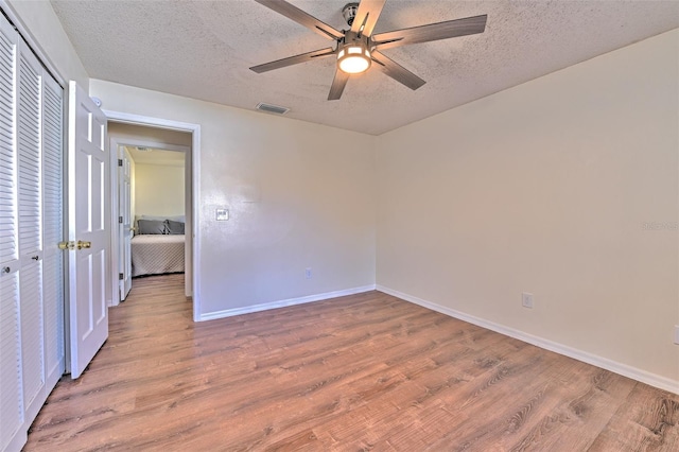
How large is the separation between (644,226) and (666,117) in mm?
711

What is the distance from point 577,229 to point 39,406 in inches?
147

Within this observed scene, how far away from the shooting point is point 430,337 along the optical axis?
8.52 ft

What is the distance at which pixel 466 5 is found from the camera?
62.6 inches

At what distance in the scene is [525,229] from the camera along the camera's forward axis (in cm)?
254

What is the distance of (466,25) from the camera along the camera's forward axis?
4.44 ft

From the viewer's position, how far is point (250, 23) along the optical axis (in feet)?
5.78

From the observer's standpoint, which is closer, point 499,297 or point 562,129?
point 562,129

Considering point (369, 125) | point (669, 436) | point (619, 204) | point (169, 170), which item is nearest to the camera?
point (669, 436)

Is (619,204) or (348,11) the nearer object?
(348,11)

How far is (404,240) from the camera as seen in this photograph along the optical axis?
3.79m

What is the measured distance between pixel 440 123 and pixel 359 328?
2438 mm

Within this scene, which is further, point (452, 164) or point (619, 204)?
point (452, 164)

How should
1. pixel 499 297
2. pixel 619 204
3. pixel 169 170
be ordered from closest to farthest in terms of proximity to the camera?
pixel 619 204 → pixel 499 297 → pixel 169 170

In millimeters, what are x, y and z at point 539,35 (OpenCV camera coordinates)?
(1304, -1241, 1852)

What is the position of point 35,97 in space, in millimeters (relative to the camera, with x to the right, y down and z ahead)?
(-1675, -710, 1565)

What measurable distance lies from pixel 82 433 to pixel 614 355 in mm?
3355

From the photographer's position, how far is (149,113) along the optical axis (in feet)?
8.85

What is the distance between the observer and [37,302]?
1582 mm

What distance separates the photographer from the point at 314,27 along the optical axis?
1.41 meters

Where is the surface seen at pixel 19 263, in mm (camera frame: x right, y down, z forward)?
(-1530, 180, 1358)

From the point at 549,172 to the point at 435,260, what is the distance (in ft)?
4.74

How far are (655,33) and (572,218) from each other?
4.15ft
